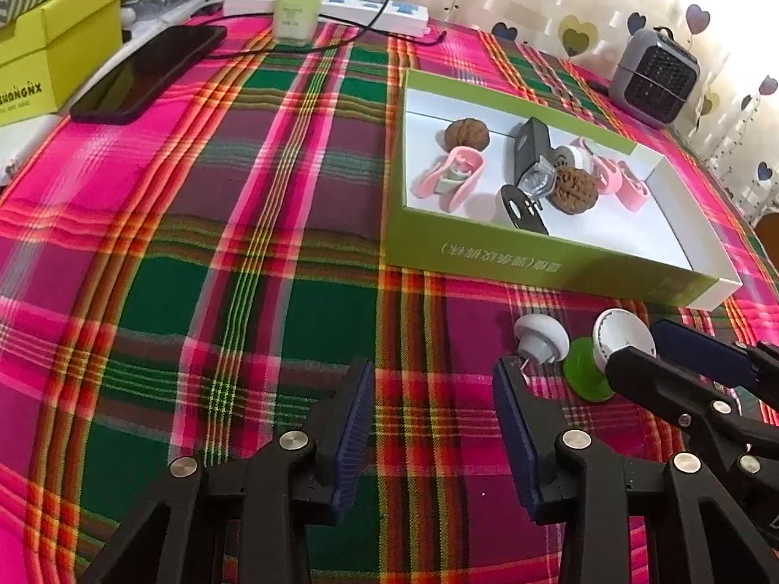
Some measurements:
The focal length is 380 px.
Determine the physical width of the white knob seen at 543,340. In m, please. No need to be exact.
0.02 metres
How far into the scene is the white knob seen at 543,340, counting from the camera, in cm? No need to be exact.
15 centimetres
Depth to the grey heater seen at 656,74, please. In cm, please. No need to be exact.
39 centimetres
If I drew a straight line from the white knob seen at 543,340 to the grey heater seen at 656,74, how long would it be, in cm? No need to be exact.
46 centimetres
